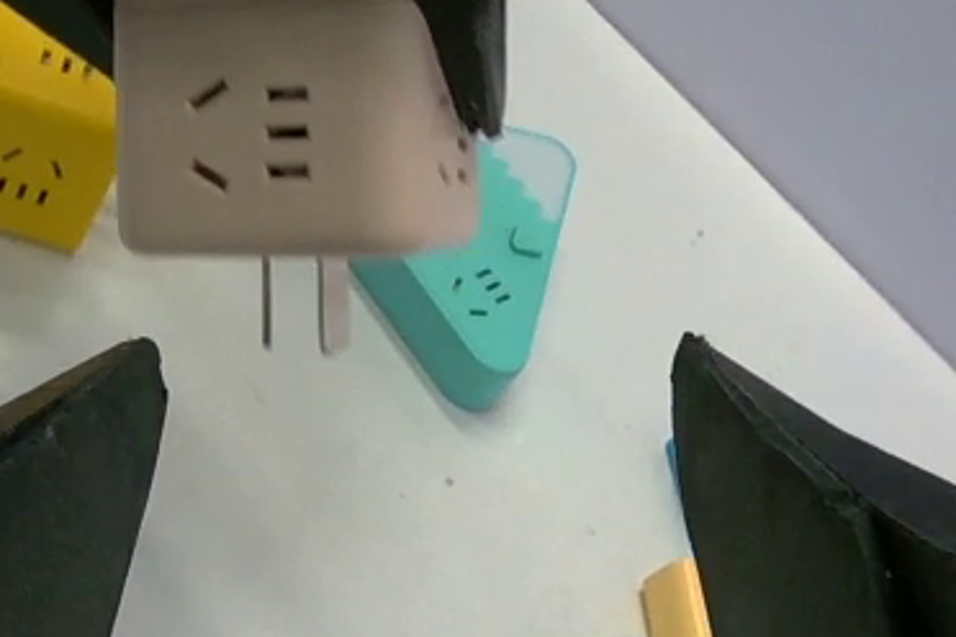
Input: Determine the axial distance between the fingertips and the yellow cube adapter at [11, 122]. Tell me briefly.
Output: 135 mm or so.
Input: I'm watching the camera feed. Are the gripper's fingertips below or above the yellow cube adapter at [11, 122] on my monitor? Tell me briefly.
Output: The gripper's fingertips appear below the yellow cube adapter at [11, 122] in the image.
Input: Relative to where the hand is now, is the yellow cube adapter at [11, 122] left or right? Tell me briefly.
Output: Left.
